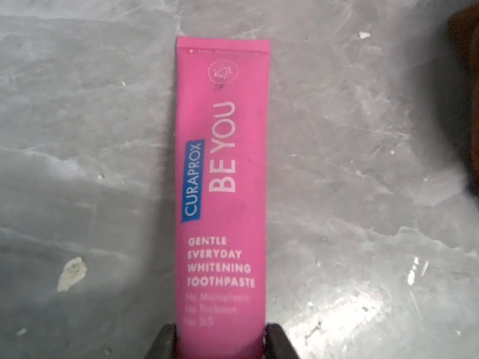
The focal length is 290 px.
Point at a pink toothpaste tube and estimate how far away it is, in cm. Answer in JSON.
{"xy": [223, 69], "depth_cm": 12.0}
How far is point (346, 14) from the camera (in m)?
0.156
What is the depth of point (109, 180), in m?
0.124
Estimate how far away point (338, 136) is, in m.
0.140
